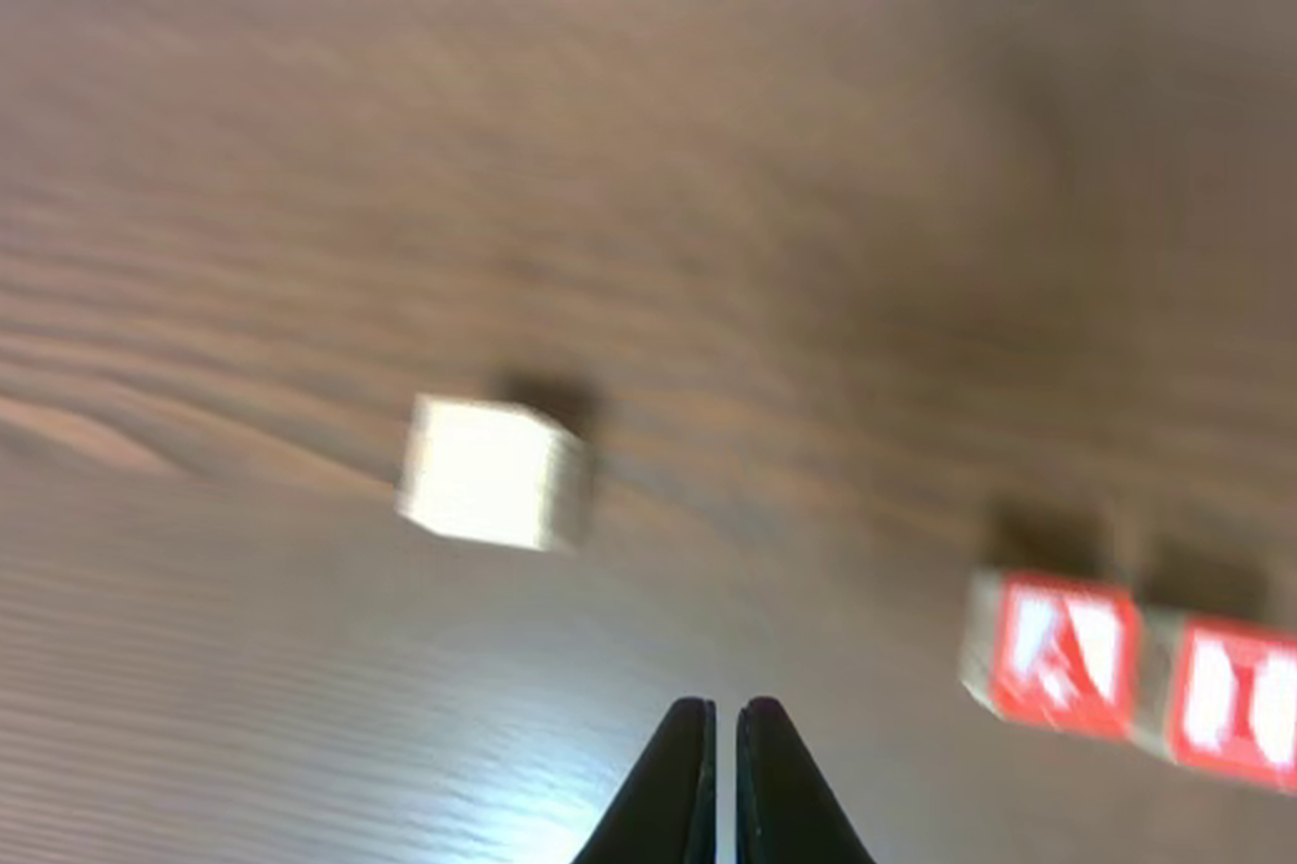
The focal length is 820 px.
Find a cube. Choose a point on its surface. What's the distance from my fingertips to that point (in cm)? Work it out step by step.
Where the fingertips would meet: at (712, 740), depth ≈ 9.5 cm
Cube: at (1050, 637), depth ≈ 18.1 cm
Ahead = object depth − fingertip depth = 18.1 − 9.5 = 8.6 cm
Right of the fingertips ≈ 7.5 cm
Down from the fingertips ≈ 0.8 cm
Straight-line distance = √(ahead² + right² + down²) = √(8.6² + 7.5² + 0.8²) = 11.4 cm
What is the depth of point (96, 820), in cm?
22.5
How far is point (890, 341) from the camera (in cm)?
22.3
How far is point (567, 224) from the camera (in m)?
0.235
